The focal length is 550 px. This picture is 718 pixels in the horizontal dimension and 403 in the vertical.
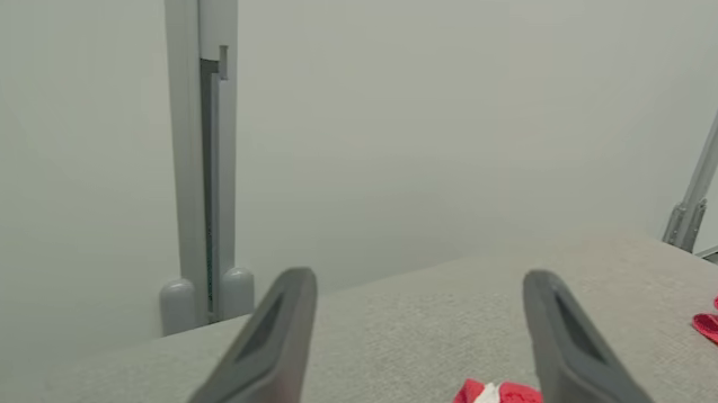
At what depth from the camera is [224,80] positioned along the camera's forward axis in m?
0.612

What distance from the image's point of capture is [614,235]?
591mm

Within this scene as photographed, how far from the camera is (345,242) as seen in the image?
0.764 metres

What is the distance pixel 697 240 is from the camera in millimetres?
1238

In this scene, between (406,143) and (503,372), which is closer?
(503,372)

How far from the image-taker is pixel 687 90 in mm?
1037

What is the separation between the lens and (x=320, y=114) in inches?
26.78

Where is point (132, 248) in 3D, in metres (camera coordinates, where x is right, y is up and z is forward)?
(-0.239, -0.051, 0.623)

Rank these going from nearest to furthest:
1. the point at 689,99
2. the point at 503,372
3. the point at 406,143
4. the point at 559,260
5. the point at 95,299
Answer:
1. the point at 503,372
2. the point at 559,260
3. the point at 95,299
4. the point at 406,143
5. the point at 689,99

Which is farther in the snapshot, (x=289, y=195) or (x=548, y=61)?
(x=548, y=61)

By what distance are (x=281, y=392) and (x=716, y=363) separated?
16.02 inches

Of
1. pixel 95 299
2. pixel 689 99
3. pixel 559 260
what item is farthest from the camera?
pixel 689 99

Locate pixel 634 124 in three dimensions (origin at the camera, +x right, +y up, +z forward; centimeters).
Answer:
(51.3, 14.7, 99.1)

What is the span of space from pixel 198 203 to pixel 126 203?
0.245ft

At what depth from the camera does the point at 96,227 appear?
0.596 m

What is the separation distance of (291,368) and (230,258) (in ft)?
2.035

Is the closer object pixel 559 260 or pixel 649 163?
pixel 559 260

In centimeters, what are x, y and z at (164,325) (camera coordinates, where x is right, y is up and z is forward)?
(-22.6, -14.7, 67.0)

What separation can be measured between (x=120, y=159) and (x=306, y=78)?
213mm

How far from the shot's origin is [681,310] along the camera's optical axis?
44.0 cm

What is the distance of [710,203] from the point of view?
120.6 cm

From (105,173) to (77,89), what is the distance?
0.275ft

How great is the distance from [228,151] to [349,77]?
0.549 ft
